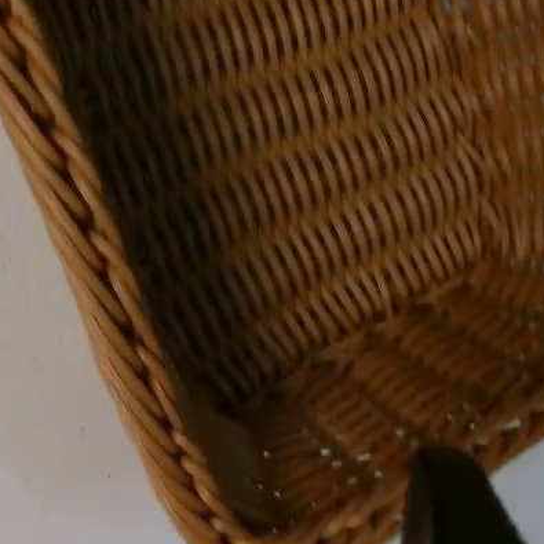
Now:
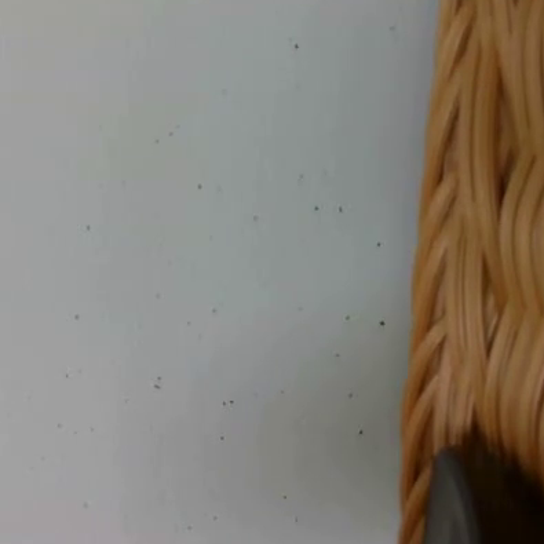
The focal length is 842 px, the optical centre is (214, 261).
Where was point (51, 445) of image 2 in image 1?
out of view
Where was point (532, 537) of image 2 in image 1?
on the gripper
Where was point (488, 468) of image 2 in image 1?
on the gripper
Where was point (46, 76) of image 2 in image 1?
out of view
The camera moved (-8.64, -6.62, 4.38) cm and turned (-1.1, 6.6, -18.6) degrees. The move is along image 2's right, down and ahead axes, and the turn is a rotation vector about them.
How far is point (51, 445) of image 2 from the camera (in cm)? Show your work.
Match in image 1: out of view, so can't triangulate
Depth by eye ≈ 16.8 cm
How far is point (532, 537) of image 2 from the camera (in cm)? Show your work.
Match in image 1: it moves with the camera, so can't triangulate
Depth by eye ≈ 9.1 cm
